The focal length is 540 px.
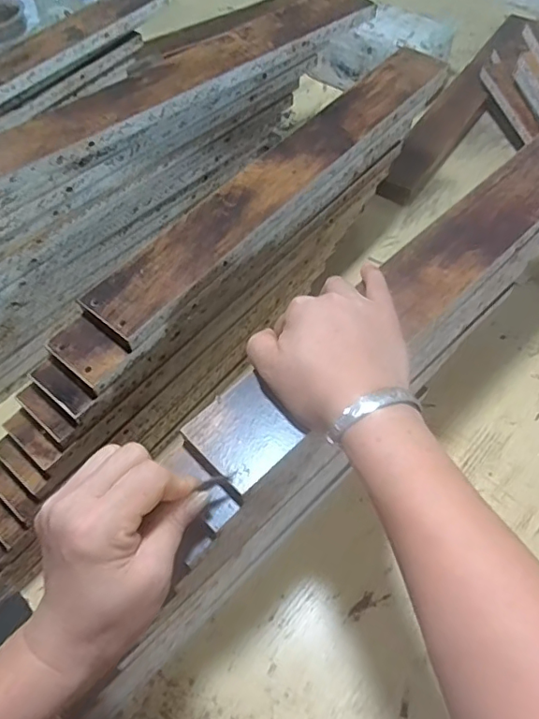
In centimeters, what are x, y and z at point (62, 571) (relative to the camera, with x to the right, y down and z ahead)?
(-10.3, 10.6, 26.9)

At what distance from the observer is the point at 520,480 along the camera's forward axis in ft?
1.741

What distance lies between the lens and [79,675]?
0.889 feet

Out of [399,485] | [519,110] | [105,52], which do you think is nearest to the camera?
[399,485]

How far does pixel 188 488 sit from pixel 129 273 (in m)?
0.203

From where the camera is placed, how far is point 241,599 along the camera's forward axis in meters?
0.479

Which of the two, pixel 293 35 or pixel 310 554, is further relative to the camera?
pixel 293 35

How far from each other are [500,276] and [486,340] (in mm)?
164

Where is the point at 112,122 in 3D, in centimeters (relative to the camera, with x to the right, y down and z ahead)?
(-14.4, -21.7, 49.4)

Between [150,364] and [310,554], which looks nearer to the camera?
[150,364]

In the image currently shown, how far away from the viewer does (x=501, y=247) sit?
418 millimetres

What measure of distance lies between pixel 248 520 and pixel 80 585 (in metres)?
0.130

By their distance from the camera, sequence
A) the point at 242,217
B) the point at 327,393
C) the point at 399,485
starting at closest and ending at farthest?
the point at 399,485, the point at 327,393, the point at 242,217

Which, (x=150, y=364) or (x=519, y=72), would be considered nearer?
(x=150, y=364)

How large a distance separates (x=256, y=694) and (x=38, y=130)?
526 mm

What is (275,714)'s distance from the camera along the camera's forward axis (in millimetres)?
434

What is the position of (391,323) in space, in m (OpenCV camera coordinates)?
(0.081, -0.024, 0.356)

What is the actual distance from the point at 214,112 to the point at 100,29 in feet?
0.676

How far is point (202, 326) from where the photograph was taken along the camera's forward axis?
18.93 inches

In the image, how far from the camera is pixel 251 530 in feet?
1.267

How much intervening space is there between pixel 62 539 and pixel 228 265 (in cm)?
26.4

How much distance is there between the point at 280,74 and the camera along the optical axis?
60.9cm

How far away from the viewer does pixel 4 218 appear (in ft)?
1.573
